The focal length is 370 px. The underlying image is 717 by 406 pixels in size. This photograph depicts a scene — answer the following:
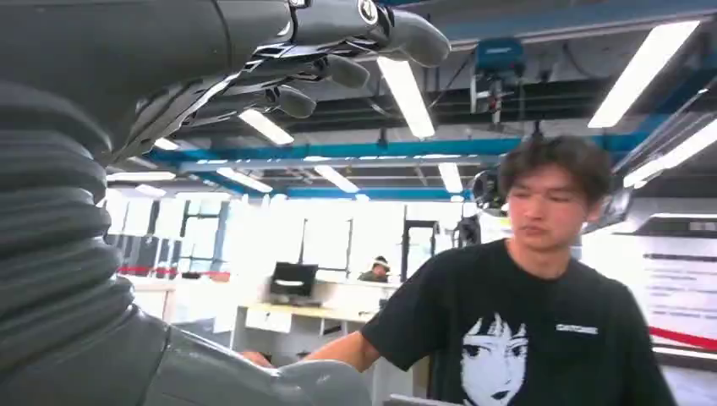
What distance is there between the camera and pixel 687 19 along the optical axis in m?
1.98

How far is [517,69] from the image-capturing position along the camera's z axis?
6.561 ft

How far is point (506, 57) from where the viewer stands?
6.463ft

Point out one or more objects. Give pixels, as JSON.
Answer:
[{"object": "person", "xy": [524, 321]}]

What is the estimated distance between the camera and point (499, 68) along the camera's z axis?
199.3 centimetres
